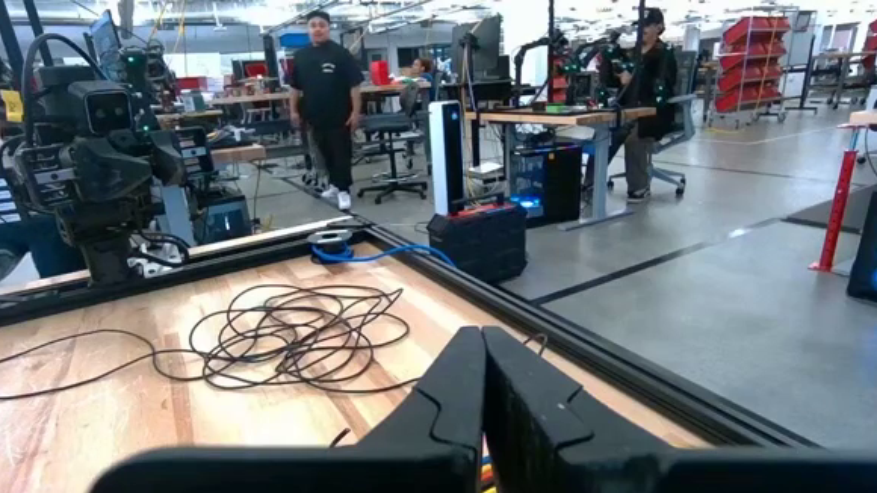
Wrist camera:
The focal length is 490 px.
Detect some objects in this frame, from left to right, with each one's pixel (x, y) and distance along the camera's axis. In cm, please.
1. cable spool: [336, 242]; 73.0 cm
2. red bin: [380, 73]; 443.2 cm
3. office chair: [390, 182]; 454.4 cm
4. computer monitor: [486, 50]; 394.7 cm
5. office chair: [687, 61]; 350.0 cm

